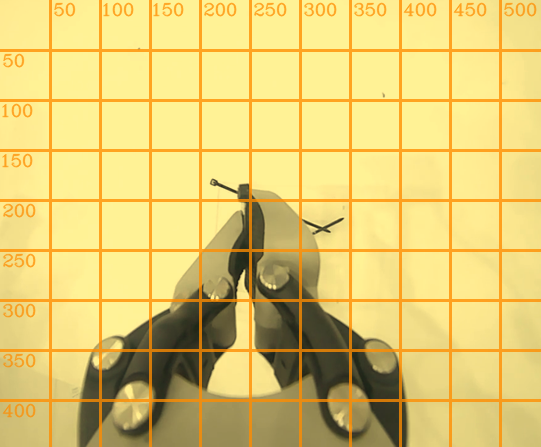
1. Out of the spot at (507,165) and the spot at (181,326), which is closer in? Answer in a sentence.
In this photo, of the spot at (507,165) and the spot at (181,326), the one closer to the camera is the spot at (181,326).
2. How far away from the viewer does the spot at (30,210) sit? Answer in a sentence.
Seen from the camera, the spot at (30,210) lies at a depth of 31.0 cm.
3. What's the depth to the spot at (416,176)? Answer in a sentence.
The spot at (416,176) lies at roughly 20.7 cm from the camera.
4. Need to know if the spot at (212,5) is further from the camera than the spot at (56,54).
No
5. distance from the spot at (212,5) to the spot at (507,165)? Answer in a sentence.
Taking depth into account, the spot at (212,5) and the spot at (507,165) are 27.2 cm apart.
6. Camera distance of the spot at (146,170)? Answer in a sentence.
Relative to the camera, the spot at (146,170) sits at a depth of 26.7 cm.
